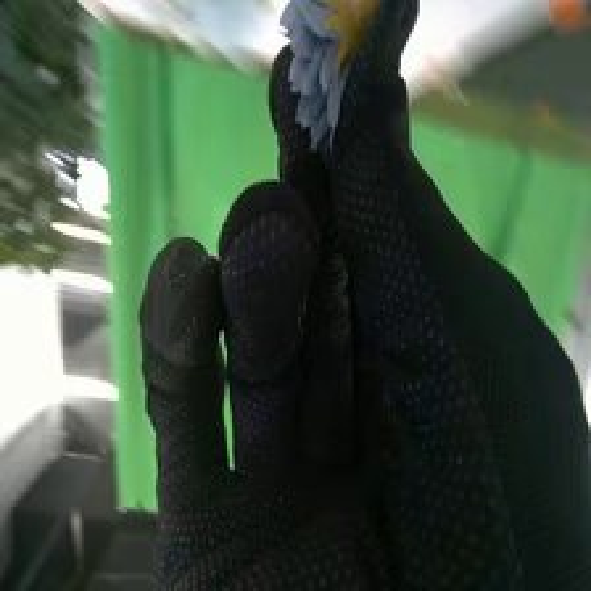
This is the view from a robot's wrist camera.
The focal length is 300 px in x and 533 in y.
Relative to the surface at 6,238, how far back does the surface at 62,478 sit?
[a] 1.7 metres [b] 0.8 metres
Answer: b
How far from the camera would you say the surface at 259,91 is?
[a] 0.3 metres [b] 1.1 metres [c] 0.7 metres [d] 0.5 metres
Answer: b
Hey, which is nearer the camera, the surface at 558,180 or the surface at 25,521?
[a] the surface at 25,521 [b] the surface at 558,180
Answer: b
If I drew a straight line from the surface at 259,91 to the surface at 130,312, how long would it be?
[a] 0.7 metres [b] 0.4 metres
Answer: a
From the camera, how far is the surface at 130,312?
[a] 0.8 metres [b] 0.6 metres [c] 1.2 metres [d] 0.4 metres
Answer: c
